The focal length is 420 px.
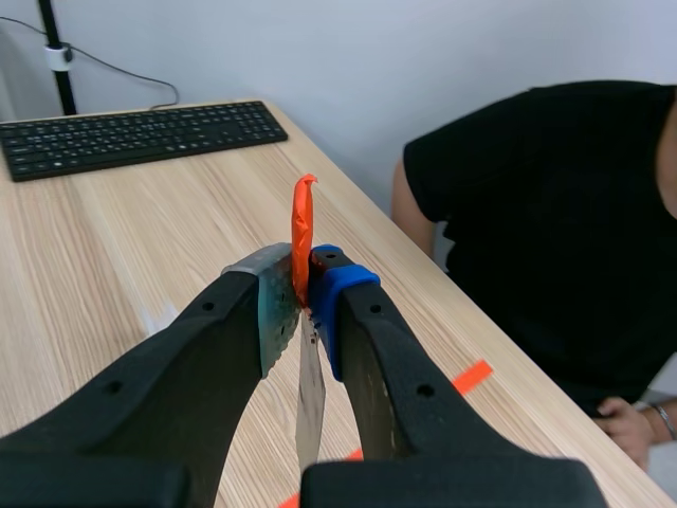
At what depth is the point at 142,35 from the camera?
763 millimetres

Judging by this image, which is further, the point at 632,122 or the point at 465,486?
the point at 632,122

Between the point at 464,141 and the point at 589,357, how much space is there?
371 mm

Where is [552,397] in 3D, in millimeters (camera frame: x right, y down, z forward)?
(254, 178, 502)

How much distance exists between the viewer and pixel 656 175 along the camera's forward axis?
18.40 inches

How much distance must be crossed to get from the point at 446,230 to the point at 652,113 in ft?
1.174

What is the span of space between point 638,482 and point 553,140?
41.0cm

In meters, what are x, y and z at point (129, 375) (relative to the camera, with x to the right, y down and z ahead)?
(-0.035, 0.020, 0.066)

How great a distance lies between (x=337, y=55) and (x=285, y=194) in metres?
0.292

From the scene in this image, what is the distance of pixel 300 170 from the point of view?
696 mm

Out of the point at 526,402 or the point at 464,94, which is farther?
the point at 464,94

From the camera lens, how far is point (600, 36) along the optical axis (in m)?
0.646

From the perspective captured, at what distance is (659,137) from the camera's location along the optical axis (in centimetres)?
46.2

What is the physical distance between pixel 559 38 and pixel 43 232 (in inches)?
31.19

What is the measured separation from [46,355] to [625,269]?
0.663 metres

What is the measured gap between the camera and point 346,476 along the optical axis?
43 millimetres

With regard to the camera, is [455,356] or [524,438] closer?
[524,438]

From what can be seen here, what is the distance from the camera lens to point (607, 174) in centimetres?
49.8

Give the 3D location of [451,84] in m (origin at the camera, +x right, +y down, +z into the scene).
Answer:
(0.191, -0.302, 0.742)

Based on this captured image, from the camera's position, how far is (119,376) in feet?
0.216

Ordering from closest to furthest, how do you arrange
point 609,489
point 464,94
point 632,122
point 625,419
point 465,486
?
point 465,486 < point 609,489 < point 632,122 < point 625,419 < point 464,94

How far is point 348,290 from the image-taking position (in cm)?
9.8

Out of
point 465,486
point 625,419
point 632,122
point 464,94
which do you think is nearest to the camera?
point 465,486
